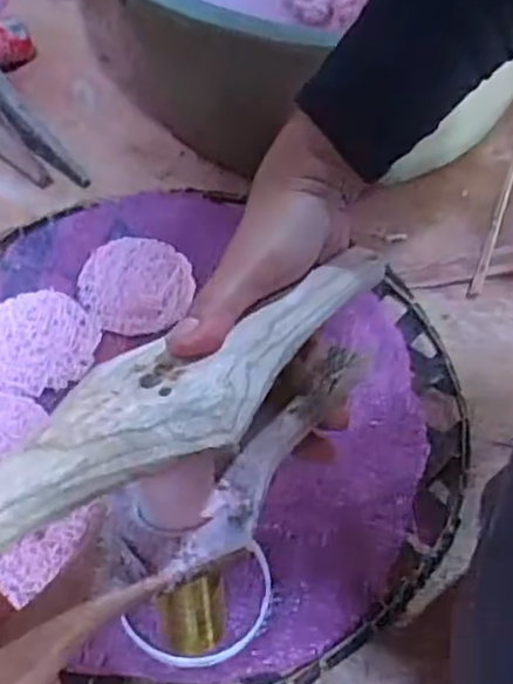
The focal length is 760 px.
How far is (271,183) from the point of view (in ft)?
1.15

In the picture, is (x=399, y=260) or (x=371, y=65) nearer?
(x=371, y=65)

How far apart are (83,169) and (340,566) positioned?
0.38 metres

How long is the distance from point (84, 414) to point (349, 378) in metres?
0.17

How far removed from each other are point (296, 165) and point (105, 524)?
0.590 feet

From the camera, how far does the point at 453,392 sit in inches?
20.24

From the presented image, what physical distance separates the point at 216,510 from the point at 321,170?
0.16 metres

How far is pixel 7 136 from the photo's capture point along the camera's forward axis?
2.028ft

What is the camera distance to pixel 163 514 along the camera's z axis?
31.9 cm

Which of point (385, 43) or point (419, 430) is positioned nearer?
point (385, 43)

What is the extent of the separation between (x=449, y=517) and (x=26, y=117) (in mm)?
444

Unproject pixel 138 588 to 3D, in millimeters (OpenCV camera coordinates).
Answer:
(-46, 97, 290)

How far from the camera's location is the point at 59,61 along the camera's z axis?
0.69 meters

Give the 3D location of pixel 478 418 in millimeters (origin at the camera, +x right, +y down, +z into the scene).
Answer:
(151, 54, 510)

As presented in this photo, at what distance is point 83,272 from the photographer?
56.3 cm

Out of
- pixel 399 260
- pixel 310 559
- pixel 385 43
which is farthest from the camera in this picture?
pixel 399 260

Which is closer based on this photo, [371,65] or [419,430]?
[371,65]

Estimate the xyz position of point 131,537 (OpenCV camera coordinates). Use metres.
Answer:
(-0.052, 0.082, 0.311)

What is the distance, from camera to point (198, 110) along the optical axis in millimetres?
676

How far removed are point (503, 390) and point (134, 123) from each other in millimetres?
378

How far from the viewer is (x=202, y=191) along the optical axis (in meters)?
0.60

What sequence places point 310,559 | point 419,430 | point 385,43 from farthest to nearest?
point 419,430 → point 310,559 → point 385,43

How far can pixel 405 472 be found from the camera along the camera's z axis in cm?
47.8
